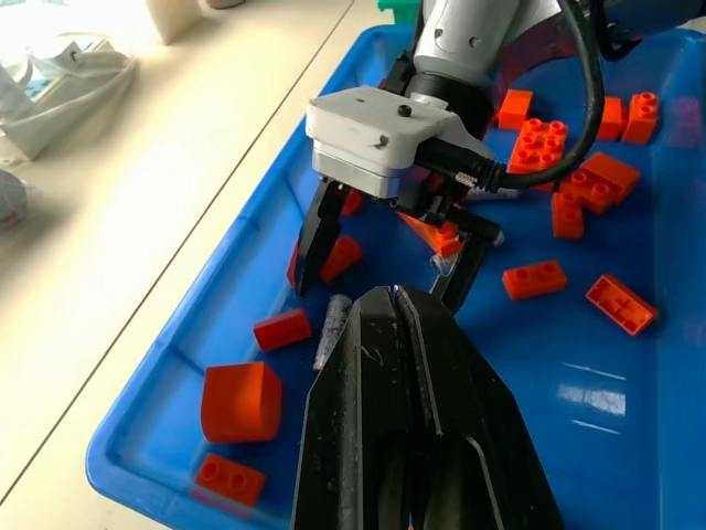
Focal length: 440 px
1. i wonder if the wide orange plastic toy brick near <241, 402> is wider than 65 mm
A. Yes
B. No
B
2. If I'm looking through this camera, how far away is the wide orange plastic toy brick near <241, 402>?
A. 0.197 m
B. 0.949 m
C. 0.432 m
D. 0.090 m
A
